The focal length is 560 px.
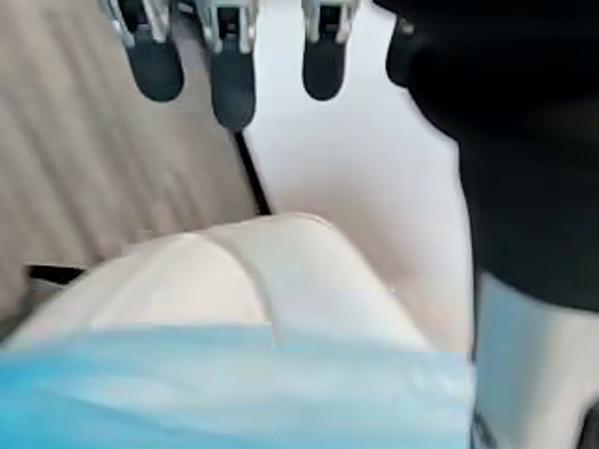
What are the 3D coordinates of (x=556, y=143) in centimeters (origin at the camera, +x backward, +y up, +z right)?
(-5.1, 0.7, 2.3)

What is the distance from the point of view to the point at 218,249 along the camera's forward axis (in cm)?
81.2

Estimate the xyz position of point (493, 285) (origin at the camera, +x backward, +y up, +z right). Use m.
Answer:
(-0.067, -0.007, 0.023)

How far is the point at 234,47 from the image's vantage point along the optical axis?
16.5cm

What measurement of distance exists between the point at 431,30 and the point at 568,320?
0.03 metres

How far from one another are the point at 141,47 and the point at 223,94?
0.03 metres

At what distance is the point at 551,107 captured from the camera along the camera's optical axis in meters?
0.05

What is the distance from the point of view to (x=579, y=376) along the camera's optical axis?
0.07 metres

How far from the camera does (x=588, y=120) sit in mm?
49

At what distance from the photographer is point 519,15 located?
0.160 feet

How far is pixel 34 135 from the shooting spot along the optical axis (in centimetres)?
95.6

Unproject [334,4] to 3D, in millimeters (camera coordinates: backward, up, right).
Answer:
(-147, 57, 9)

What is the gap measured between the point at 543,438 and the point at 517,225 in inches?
1.24

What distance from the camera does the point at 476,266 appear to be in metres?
0.07

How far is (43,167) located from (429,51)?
1.02 metres

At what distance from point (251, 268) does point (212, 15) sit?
672mm

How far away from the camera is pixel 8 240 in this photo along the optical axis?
2.973 feet
